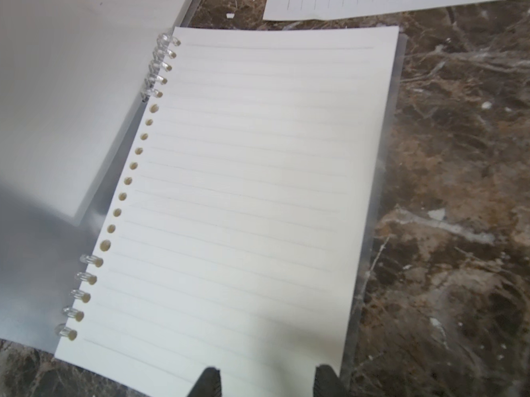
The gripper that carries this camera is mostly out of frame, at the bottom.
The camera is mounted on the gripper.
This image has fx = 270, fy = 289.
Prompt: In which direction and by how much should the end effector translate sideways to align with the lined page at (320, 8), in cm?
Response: Laterally, the lined page at (320, 8) lies away from the gripper tips by 3.2 cm right.

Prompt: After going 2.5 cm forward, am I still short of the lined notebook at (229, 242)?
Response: Yes

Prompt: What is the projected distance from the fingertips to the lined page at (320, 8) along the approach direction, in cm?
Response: Looking down the gripper's axis, the fingertips are behind the lined page at (320, 8) by 14.9 cm.

